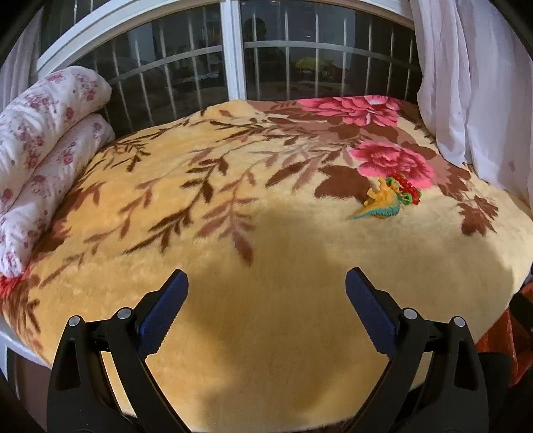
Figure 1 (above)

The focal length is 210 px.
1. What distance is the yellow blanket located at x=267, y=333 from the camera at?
13.3 cm.
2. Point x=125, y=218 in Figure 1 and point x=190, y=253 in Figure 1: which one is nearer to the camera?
Point x=190, y=253 in Figure 1.
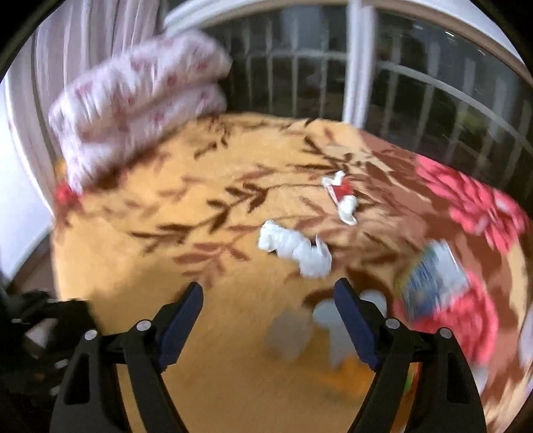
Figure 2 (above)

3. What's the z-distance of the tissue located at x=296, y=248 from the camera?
21.7 cm.
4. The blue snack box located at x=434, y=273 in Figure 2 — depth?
13.7 cm.
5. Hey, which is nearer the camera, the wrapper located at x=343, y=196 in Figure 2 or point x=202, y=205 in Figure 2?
The wrapper located at x=343, y=196 in Figure 2.
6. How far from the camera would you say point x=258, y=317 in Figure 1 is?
14.4 cm.
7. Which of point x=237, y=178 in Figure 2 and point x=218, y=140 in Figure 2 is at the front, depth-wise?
Point x=237, y=178 in Figure 2.
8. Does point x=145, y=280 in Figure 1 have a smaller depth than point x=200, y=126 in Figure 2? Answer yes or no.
Yes.
